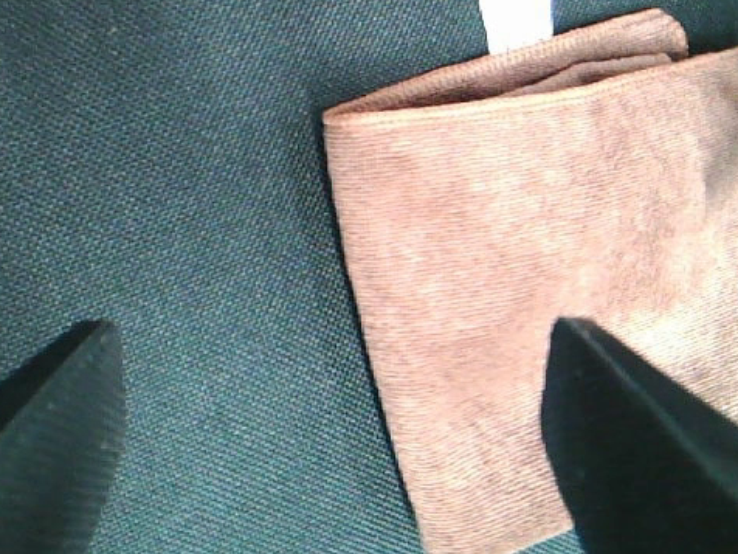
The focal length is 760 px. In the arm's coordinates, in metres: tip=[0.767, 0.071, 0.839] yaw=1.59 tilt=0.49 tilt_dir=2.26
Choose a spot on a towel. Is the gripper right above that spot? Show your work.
Towel: at (569, 283)
Going straight down, the gripper lands at: (180, 255)
Offset right in the picture ~ 0.127 m
Offset up in the picture ~ -0.012 m
Picture right, in the arm's axes = (cos(yaw), sin(yaw)) = (cos(1.59), sin(1.59)) = (-0.019, 1.000)
Picture up, in the arm's axes = (-sin(yaw), cos(yaw)) = (-1.000, -0.019)
Move = offset right * picture right + offset up * picture up = 0.127 * (-0.019, 1.000) + (-0.012) * (-1.000, -0.019) = (0.010, 0.127) m
Goal = tip + move = (0.767, 0.071) + (0.010, 0.127) = (0.777, 0.198) m
Distance to move = sqrt(0.010**2 + 0.127**2) = 0.127 m
Lined up (within 0.02 m)? 0.127 >= 0.02, so no
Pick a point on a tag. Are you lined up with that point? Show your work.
Tag: at (513, 5)
Going straight down, the gripper lands at: (180, 255)
Offset right in the picture ~ 0.115 m
Offset up in the picture ~ 0.080 m
Picture right, in the arm's axes = (cos(yaw), sin(yaw)) = (cos(1.59), sin(1.59)) = (-0.019, 1.000)
Picture up, in the arm's axes = (-sin(yaw), cos(yaw)) = (-1.000, -0.019)
Move = offset right * picture right + offset up * picture up = 0.115 * (-0.019, 1.000) + 0.080 * (-1.000, -0.019) = (-0.082, 0.113) m
Goal = tip + move = (0.767, 0.071) + (-0.082, 0.113) = (0.685, 0.184) m
Distance to move = sqrt((-0.082)**2 + 0.113**2) = 0.140 m
Lined up (within 0.02 m)? 0.140 >= 0.02, so no
